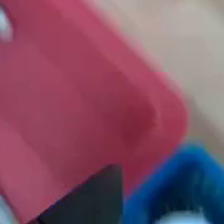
### I'd like the distance from the camera to the point at <147, 110>.
A: 24.1 cm B: 11.9 cm
A: 24.1 cm

### Please report the distance between the lens and the point at <204, 141>.
A: 23.8 cm B: 11.7 cm C: 5.8 cm
A: 23.8 cm

### How far is the point at <163, 173> from where the picture was taken?
A: 6.8 cm B: 17.7 cm C: 28.5 cm D: 10.9 cm
B: 17.7 cm

### How far is the point at <205, 206> from where the picture was taken?
A: 27.9 cm B: 18.1 cm
B: 18.1 cm

### need distance the point at <211, 141> to the point at <163, 173>
A: 3.7 cm B: 7.1 cm C: 13.6 cm
B: 7.1 cm

### Camera-to-point at <173, 179> range?
A: 9.5 cm B: 17.9 cm
B: 17.9 cm

### So how far is the point at <205, 206> from the point at <220, 146>?
A: 6.3 cm B: 10.5 cm
A: 6.3 cm

